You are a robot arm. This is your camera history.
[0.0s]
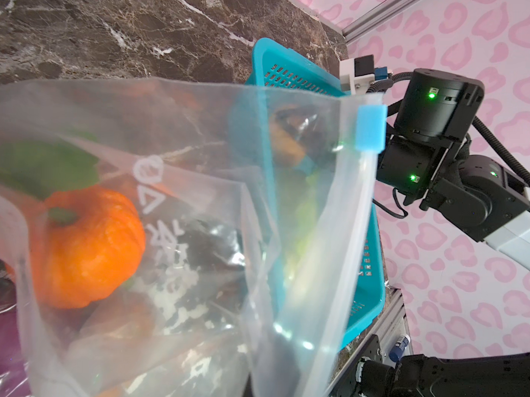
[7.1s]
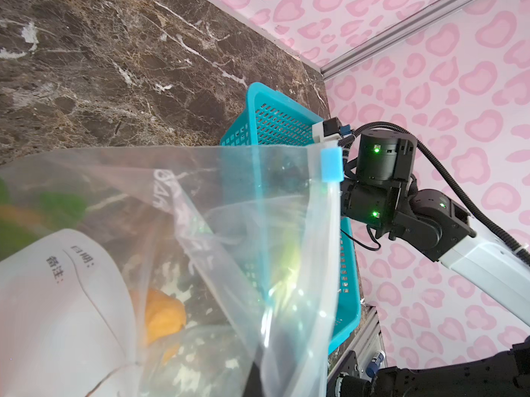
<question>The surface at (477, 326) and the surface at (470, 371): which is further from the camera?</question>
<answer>the surface at (477, 326)</answer>
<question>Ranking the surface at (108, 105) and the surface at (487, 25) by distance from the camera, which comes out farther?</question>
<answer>the surface at (487, 25)</answer>
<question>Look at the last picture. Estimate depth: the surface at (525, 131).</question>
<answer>~22.2 inches</answer>
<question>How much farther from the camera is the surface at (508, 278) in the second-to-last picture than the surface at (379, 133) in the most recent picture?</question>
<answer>10.2 inches</answer>
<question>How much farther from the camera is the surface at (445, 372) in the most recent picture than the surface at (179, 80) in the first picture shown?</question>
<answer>2.6 inches</answer>
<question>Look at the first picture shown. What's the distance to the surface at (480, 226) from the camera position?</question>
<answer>~9.9 inches</answer>
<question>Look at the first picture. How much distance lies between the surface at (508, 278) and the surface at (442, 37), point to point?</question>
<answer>~22.2 inches</answer>
